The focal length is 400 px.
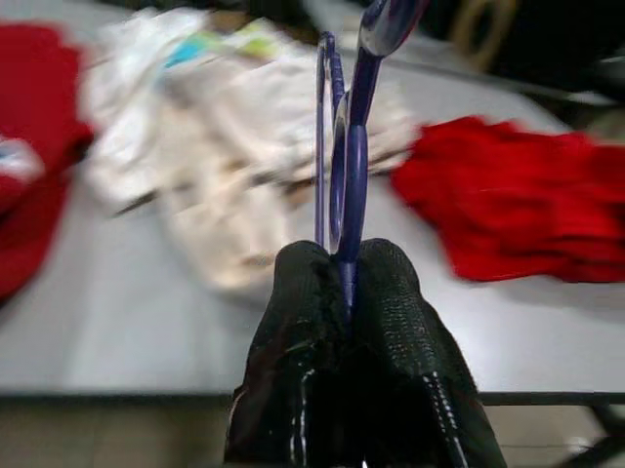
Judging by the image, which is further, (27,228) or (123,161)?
(123,161)

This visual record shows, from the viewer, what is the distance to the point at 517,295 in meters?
0.322

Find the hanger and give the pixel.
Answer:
(343, 147)

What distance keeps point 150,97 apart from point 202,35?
0.659ft

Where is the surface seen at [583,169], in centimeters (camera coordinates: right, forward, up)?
(25.3, 36.7, 5.8)

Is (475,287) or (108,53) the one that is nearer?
(475,287)

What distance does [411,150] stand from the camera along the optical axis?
413 mm

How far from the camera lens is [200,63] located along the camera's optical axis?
0.346 meters

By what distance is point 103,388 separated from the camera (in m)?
0.195

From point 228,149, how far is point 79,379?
188 millimetres

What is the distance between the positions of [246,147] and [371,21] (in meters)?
0.269

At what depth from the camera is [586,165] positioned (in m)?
0.368

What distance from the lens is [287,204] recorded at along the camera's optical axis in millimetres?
354

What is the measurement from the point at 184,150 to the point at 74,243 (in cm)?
10.9

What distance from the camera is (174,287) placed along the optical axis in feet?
0.827

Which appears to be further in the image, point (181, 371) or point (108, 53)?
point (108, 53)

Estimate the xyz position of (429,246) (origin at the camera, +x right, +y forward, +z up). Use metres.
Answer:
(0.104, 0.348, -0.013)

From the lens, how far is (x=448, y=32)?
100.6cm
